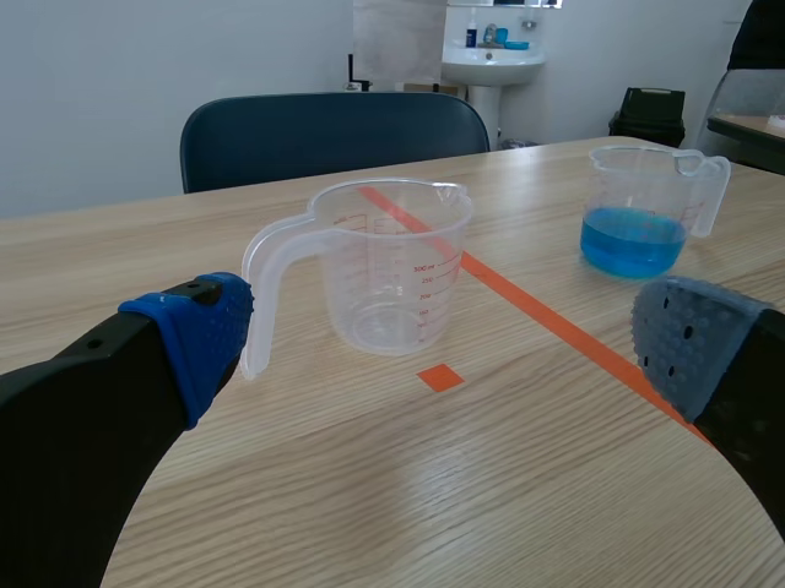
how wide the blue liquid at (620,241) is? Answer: My estimate is 75 mm.
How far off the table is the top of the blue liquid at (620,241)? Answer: Its top is 51 mm up.
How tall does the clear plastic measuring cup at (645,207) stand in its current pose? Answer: It's 85 mm tall.
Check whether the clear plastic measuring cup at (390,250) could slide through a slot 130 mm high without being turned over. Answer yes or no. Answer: Yes.
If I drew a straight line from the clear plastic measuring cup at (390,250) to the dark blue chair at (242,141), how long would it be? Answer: 476 mm
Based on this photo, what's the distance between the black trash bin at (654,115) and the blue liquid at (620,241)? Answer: The distance is about 2374 mm.
